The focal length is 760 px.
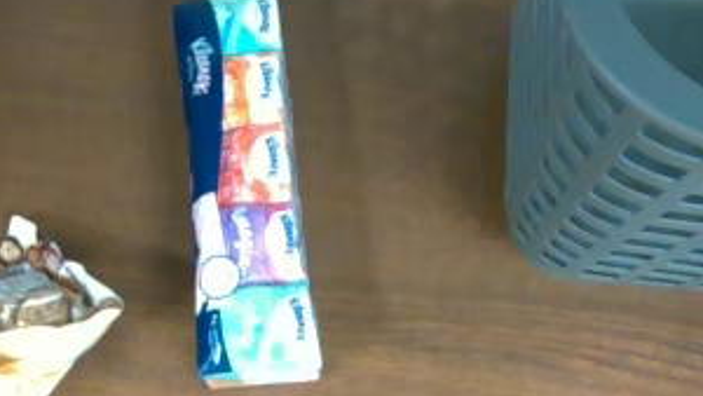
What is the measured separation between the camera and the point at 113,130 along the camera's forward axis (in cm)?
55.3

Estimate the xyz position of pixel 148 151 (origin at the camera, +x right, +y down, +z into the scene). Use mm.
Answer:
(-148, -34, 547)

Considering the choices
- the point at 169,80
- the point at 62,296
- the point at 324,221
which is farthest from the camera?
the point at 169,80

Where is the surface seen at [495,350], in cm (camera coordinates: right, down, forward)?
(9.3, 10.0, 50.6)

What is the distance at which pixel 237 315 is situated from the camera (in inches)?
17.40

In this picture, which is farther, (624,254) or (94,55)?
(94,55)

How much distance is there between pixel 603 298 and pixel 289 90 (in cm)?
26.3

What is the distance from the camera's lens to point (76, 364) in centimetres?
48.3

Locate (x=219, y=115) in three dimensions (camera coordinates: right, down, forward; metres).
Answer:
(-0.087, -0.053, 0.495)

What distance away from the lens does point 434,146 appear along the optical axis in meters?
0.56

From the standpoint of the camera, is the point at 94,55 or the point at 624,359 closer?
the point at 624,359

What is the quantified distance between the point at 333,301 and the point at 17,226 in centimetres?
22.5

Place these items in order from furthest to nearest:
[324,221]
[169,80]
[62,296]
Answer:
1. [169,80]
2. [324,221]
3. [62,296]

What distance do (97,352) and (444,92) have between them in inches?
12.20

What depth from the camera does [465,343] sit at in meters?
0.51

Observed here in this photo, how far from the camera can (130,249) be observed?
1.695 ft

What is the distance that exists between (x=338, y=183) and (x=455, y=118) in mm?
99

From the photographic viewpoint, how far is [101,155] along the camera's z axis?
1.783ft

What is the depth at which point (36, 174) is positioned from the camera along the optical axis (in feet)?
1.76

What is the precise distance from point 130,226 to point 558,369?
0.998 ft

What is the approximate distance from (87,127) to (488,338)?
0.32 meters

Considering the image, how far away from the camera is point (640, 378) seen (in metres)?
0.50
